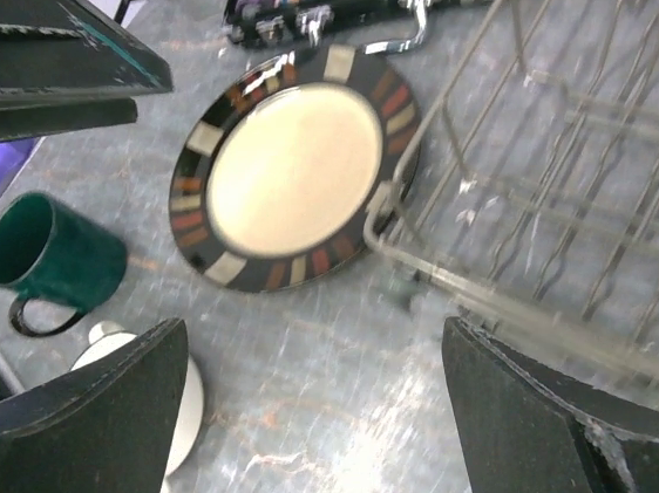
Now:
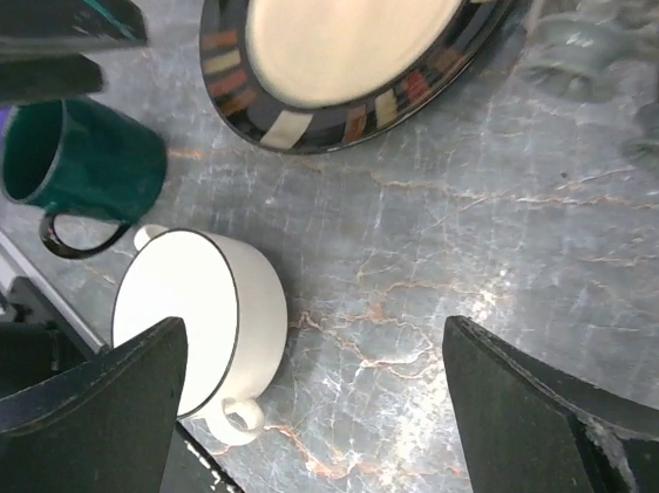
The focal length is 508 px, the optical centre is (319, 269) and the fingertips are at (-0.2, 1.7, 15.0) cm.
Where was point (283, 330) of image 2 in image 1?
[198, 423]
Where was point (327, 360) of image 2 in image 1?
[228, 451]
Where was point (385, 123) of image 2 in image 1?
[296, 281]
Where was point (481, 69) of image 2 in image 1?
[368, 253]
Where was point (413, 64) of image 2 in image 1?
[321, 241]
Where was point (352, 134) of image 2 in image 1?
[272, 283]
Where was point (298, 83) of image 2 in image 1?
[239, 235]
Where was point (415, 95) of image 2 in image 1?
[319, 266]
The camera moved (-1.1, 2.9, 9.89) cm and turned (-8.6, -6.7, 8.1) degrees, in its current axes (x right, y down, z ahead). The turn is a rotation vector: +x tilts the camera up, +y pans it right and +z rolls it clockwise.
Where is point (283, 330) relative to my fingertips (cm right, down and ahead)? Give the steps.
In image 1: (198, 423)
Lens distortion: small, but the shift is too small to rely on once the turn is undone
Estimated depth ≈ 28.6 cm
Right of the camera = (x - centre x) * depth / focal length = (283 - 319) * 28.6 / 508 = -2.0 cm
Down from the camera = (y - centre y) * depth / focal length = (330 - 269) * 28.6 / 508 = 3.4 cm
From the fingertips = (right, down, depth) - fingertips = (-2.0, 3.4, 28.6) - (-0.2, 1.7, 15.0) = (-1.8, 1.7, 13.6) cm
If I closed now, would that point be between the fingertips? no
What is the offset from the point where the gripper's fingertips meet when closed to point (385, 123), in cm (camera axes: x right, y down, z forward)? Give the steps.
In image 1: (296, 281)
Lens distortion: small
With the camera's turn undone = (296, 281) rotated by (8.6, 6.7, -8.1) degrees = (352, 203)
Disparity in y = 203 - 123 = 80 px
Pixels from centre = 203 - 269 = -66 px
Depth = (focal length * move down - pixels from centre * move ahead) / disparity = (508 * 2.9 - (-66) * 9.89) / 80 = (1473.2 - (-652.74)) / 80 = 2125.94 / 80 = 26.6 cm
Right of the camera = (x - centre x) * depth / focal length = (385 - 319) * 26.6 / 508 = 3.5 cm
Down from the camera = (y - centre y) * depth / focal length = (123 - 269) * 26.6 / 508 = -7.6 cm
From the fingertips = (right, down, depth) - fingertips = (3.5, -7.6, 26.6) - (-0.2, 1.7, 15.0) = (3.7, -9.3, 11.6) cm
If I closed now, would that point be between the fingertips? no
